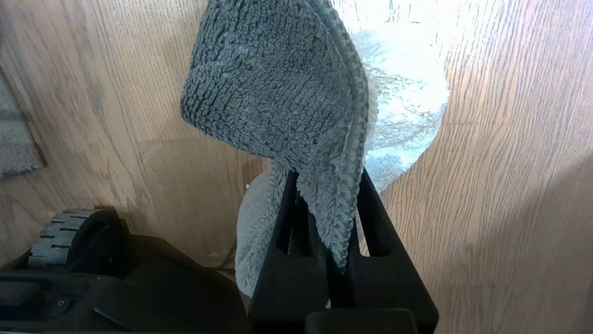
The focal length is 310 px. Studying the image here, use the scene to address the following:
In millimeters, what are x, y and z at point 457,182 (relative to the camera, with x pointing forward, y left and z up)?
(487, -251, -24)

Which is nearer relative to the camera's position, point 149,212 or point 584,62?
point 584,62

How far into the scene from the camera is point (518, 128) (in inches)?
17.64

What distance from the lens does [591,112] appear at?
43.3 cm

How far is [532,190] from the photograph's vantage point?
48.6cm

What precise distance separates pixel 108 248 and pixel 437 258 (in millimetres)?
542

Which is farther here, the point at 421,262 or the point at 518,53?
the point at 421,262

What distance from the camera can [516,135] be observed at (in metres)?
0.453

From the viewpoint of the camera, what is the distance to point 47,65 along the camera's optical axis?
1.399 ft

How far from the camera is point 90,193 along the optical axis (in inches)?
19.88

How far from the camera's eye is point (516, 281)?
1.828 ft

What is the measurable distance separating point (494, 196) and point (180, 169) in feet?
1.628

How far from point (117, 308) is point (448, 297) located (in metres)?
0.544

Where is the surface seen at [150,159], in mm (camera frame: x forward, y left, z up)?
(479, 224, 12)

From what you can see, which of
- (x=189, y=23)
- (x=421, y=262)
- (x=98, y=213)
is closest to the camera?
(x=189, y=23)

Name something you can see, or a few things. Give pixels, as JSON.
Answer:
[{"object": "fuzzy cloth", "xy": [279, 91]}]

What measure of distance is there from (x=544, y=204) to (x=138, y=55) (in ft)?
2.133

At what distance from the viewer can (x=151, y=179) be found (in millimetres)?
493
